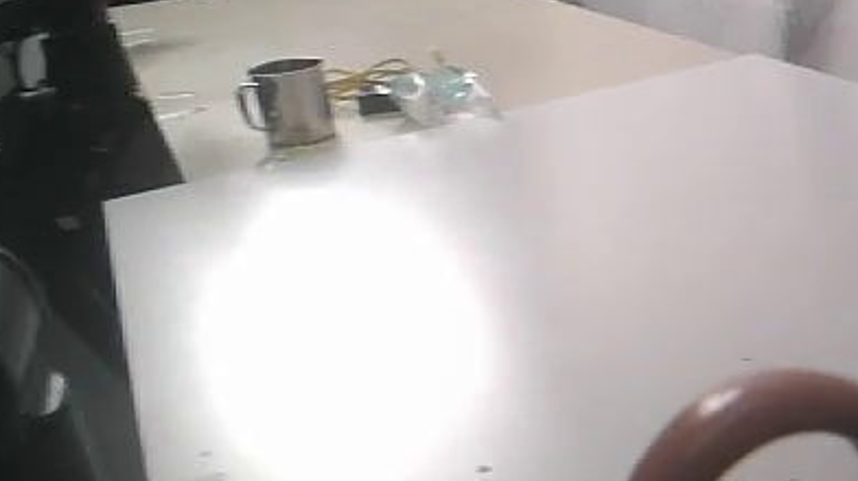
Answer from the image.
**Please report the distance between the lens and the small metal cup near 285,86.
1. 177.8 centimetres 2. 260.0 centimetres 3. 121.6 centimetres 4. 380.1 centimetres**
3

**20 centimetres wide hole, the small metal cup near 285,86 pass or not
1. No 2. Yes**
2

